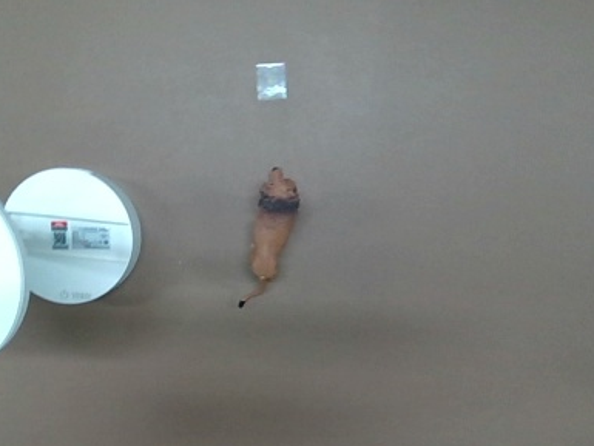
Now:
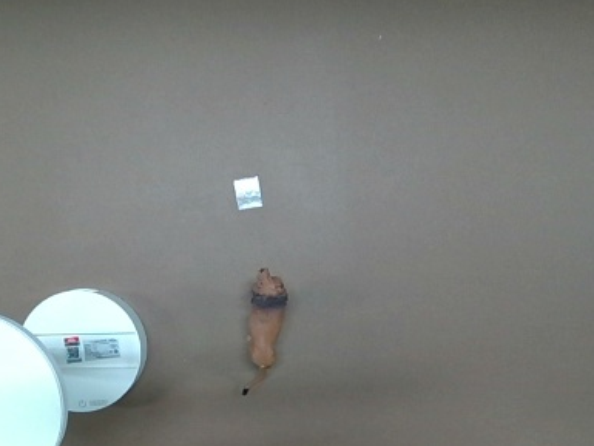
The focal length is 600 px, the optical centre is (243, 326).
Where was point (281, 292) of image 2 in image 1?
[293, 196]
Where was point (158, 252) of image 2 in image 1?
[163, 137]
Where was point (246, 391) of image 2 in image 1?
[242, 303]
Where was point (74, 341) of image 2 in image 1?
[62, 226]
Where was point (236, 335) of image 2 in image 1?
[239, 241]
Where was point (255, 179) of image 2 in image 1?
[281, 66]
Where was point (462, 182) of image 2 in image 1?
[515, 98]
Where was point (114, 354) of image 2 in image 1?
[104, 245]
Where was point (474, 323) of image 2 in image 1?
[501, 261]
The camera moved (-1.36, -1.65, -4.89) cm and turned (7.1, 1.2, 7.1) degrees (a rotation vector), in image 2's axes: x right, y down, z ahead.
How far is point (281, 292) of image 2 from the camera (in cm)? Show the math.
Same point in image 1: (293, 196)
Lens distortion: small
Without the rotation = (293, 196) rotated by (-7.1, -1.2, -7.1) degrees = (268, 268)
Parallax in y = 268 - 292 = -24 px
Pixels from centre = 268 - 326 = -58 px
Depth = (focal length * move down - pixels from centre * move ahead) / parallax = (600 * (-1.65) - (-58) * (-4.89)) / (-24) = (-990 - 283.62) / (-24) = -1273.62 / (-24) = 53.1 cm
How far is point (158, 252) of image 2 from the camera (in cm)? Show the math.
Same point in image 1: (163, 137)
Lens distortion: small
Without the rotation = (163, 137) rotated by (-7.1, -1.2, -7.1) degrees = (135, 227)
Parallax in y = 227 - 252 = -25 px
Pixels from centre = 227 - 326 = -99 px
Depth = (focal length * move down - pixels from centre * move ahead) / parallax = (600 * (-1.65) - (-99) * (-4.89)) / (-25) = (-990 - 484.11) / (-25) = -1474.11 / (-25) = 59.0 cm
